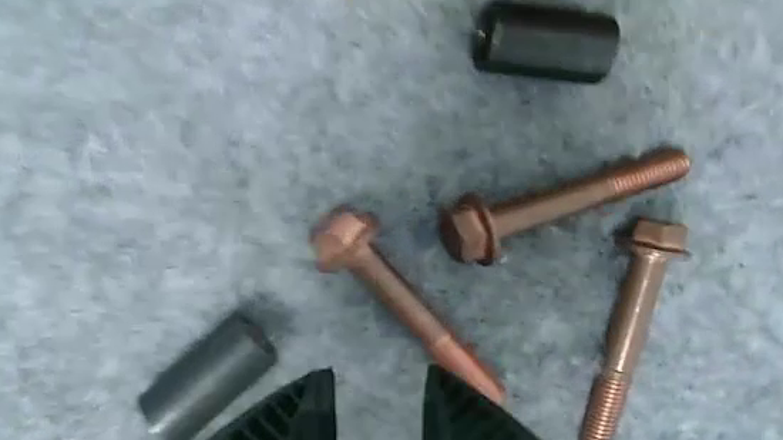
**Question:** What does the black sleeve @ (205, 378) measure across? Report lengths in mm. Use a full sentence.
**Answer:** For the black sleeve @ (205, 378), the width is 18 millimeters.

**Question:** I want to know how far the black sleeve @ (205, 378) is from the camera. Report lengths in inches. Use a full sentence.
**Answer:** From the viewpoint of this photo, the black sleeve @ (205, 378) is 6.4 inches away.

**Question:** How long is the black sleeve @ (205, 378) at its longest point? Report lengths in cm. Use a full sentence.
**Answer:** In real life, the black sleeve @ (205, 378) is about 3.7 centimeters long.

